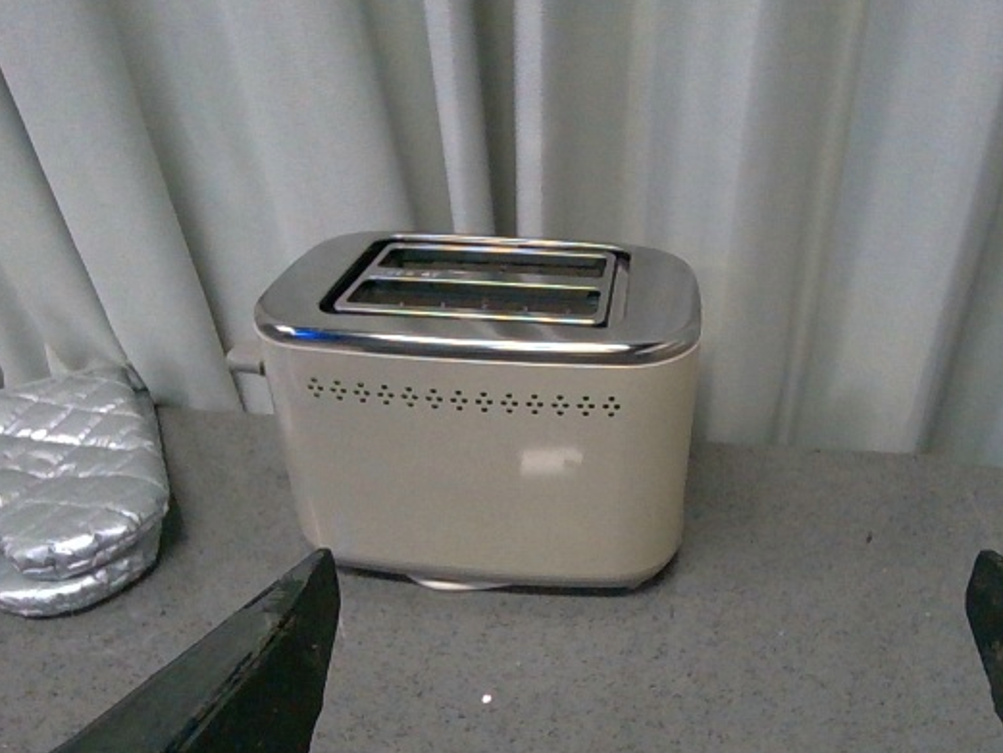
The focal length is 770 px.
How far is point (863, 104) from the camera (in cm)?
53.1
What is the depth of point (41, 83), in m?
0.514
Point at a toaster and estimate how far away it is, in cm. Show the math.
Location: (482, 393)
Edge pixels: (276, 404), (692, 420)
Span in pixels = sqrt((692 - 276)^2 + (420 - 404)^2) = 416 px
True span ≈ 23.1 cm
Depth = focal length * true span / span in pixels = 770 * 23.1 / 416 = 42.8 cm
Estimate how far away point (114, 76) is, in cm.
53.5
